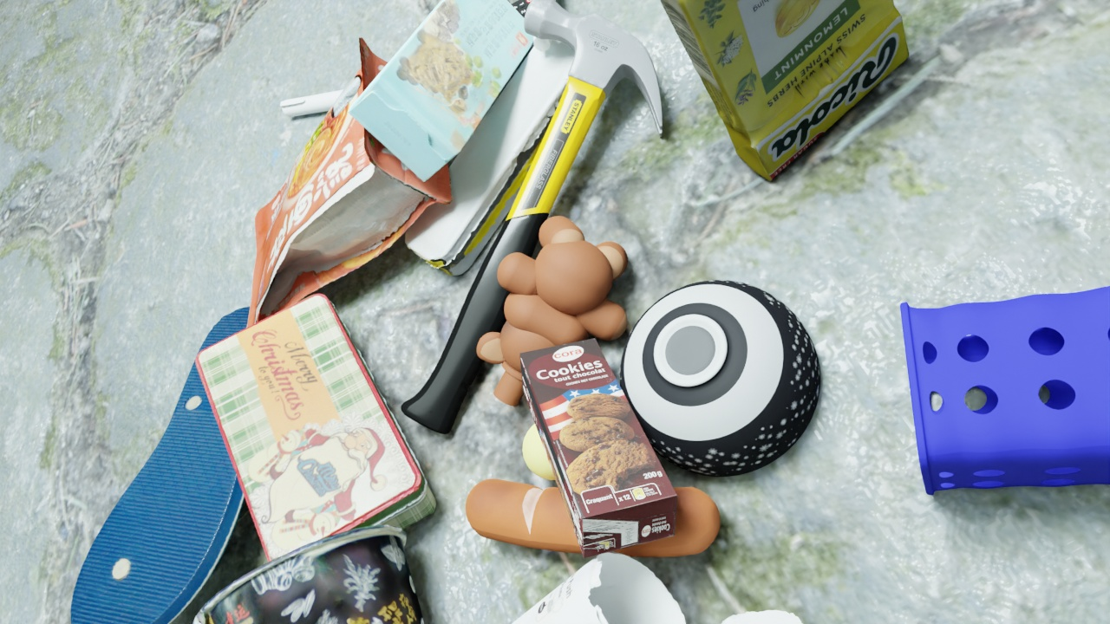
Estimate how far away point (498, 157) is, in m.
0.610
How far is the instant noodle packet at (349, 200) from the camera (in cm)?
67.8
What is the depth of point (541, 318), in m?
0.510
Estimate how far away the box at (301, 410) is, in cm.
58.4
